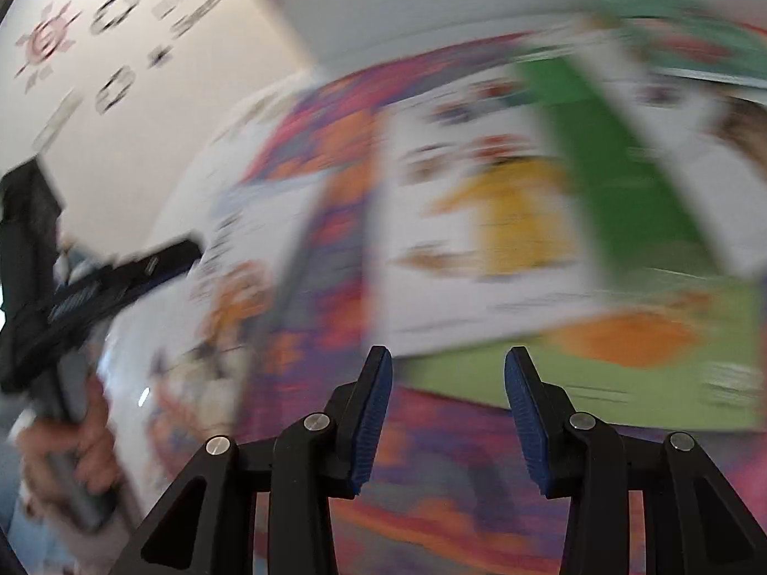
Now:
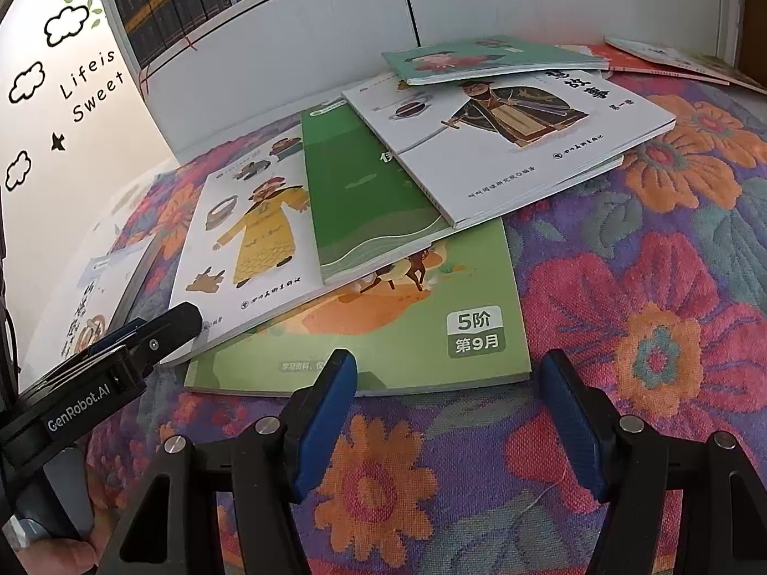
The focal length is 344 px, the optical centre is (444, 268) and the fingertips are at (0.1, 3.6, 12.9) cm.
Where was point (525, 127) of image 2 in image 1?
out of view
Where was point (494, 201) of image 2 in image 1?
[762, 255]
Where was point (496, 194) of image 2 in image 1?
[764, 247]
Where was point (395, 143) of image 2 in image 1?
[649, 139]
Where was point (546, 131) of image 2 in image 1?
out of view
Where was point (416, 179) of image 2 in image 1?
[681, 198]
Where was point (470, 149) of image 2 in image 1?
[731, 177]
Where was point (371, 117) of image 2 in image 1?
[605, 90]
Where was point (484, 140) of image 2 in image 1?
[741, 169]
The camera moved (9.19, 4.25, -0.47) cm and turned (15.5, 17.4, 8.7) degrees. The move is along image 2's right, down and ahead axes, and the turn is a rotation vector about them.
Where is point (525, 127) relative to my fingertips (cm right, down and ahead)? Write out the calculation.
Same point in image 1: out of view, so can't triangulate
Depth ≈ 19.0 cm
Right of the camera ≈ 4.8 cm
Down from the camera ≈ -8.5 cm
Offset = (right, down, depth) − fingertips = (4.8, -8.5, 19.0) − (0.1, 3.6, 12.9) = (4.7, -12.1, 6.1) cm
Between the fingers? no
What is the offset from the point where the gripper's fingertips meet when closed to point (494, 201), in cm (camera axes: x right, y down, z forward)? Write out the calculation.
Same point in image 1: (762, 255)
Lens distortion: too large to triangulate
Depth ≈ 16.0 cm
Right of the camera = (x − centre x) × depth ÷ focal length = (494 − 444) × 16.0 ÷ 344 = 2.3 cm
Down from the camera = (y − centre y) × depth ÷ focal length = (201 − 268) × 16.0 ÷ 344 = -3.1 cm
Offset = (right, down, depth) − fingertips = (2.3, -3.1, 16.0) − (0.1, 3.6, 12.9) = (2.2, -6.7, 3.1) cm
Between the fingers? no
